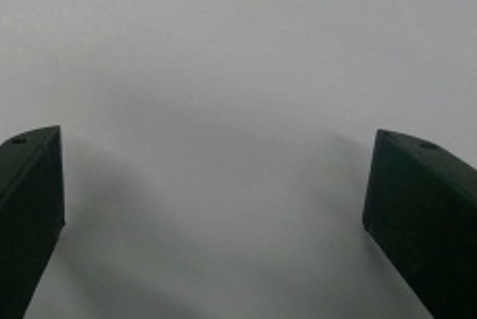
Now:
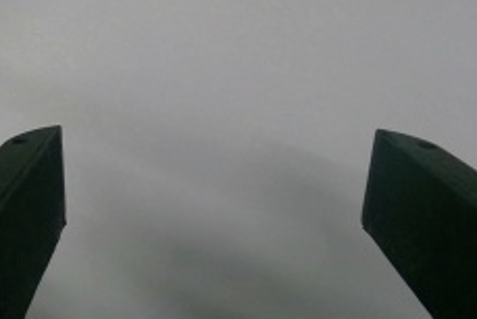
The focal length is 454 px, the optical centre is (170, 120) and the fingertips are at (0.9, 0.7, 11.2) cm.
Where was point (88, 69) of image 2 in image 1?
[82, 67]
